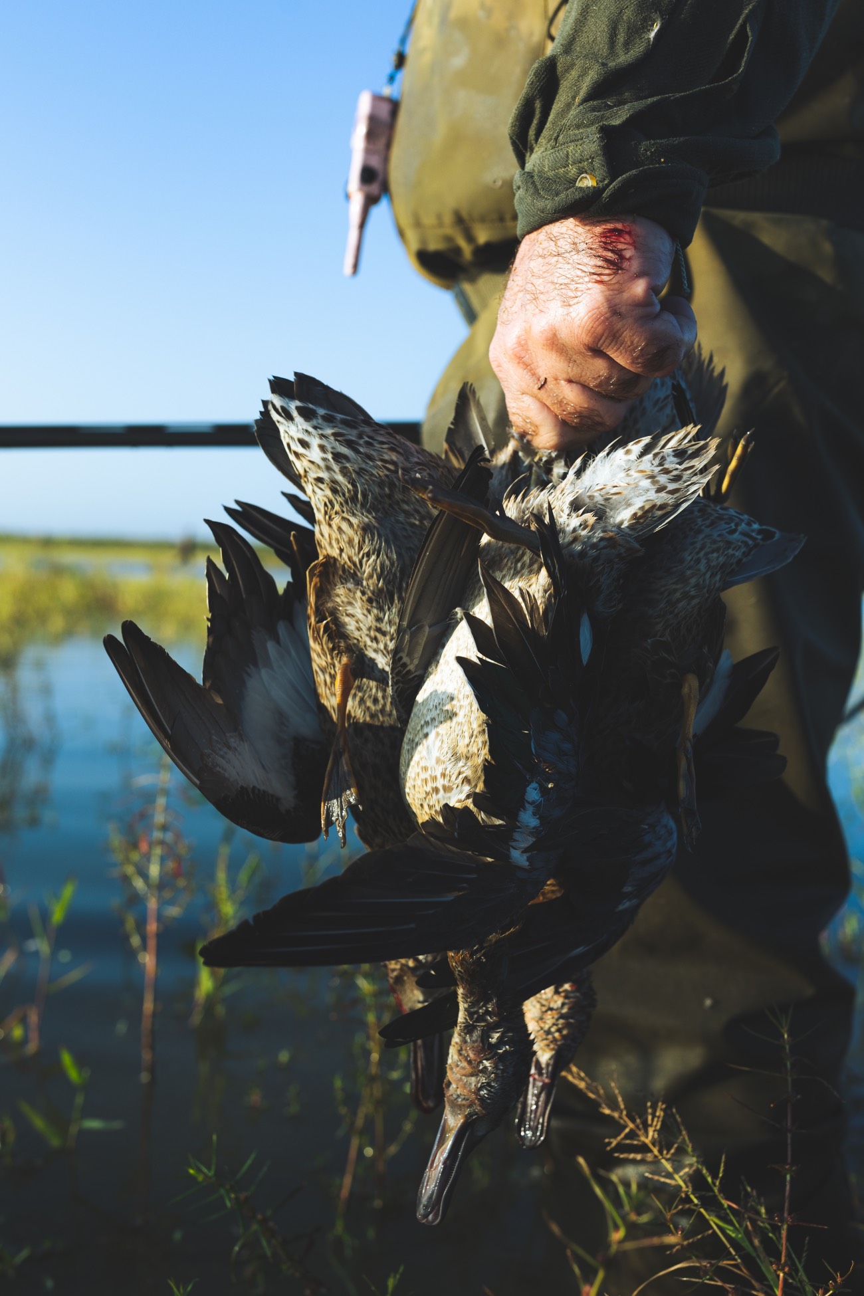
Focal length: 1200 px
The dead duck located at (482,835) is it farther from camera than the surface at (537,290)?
no

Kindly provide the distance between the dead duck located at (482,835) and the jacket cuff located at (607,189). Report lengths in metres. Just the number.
0.355

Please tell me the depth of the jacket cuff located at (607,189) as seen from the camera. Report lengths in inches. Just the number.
25.7

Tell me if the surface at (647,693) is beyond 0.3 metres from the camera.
yes

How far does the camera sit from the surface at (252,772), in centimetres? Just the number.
71.4

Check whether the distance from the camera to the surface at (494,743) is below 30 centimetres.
no

